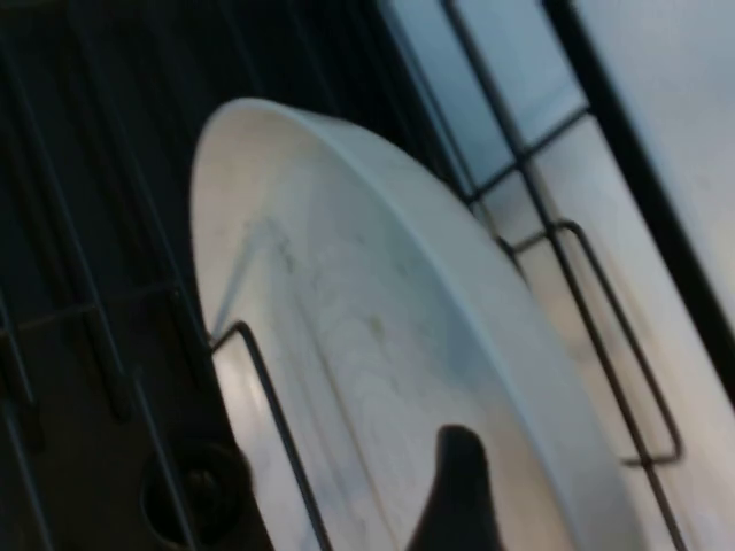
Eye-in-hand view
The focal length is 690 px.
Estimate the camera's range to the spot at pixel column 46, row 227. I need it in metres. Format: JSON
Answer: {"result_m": 0.296}
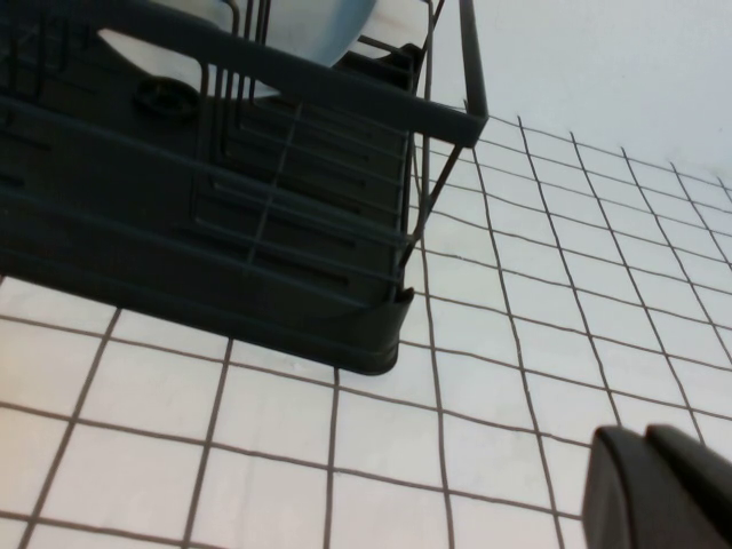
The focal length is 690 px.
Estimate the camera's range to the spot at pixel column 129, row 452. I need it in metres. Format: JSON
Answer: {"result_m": 0.248}
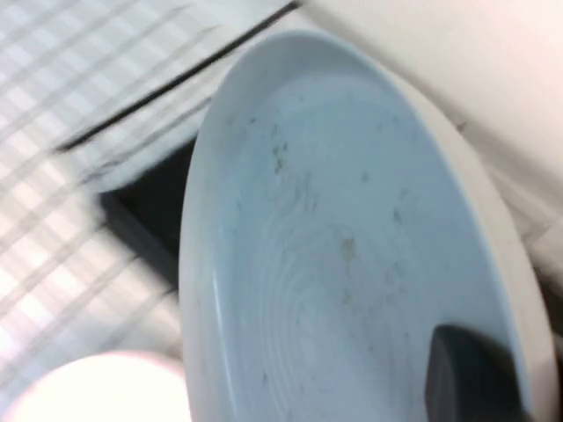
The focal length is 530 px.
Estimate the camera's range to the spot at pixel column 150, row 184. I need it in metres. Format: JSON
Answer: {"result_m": 0.522}
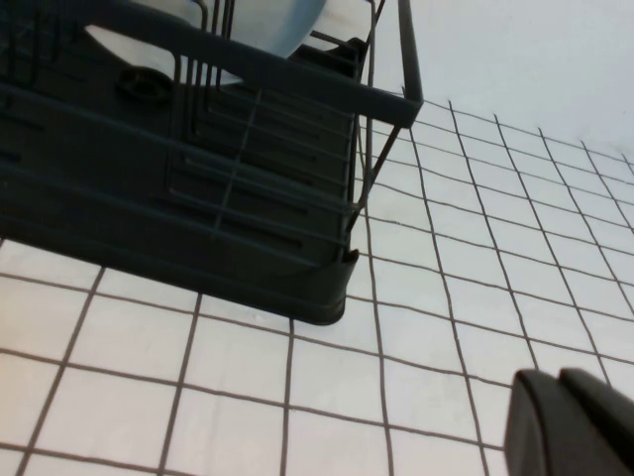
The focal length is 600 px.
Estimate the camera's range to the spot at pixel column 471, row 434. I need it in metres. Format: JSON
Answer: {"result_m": 0.289}
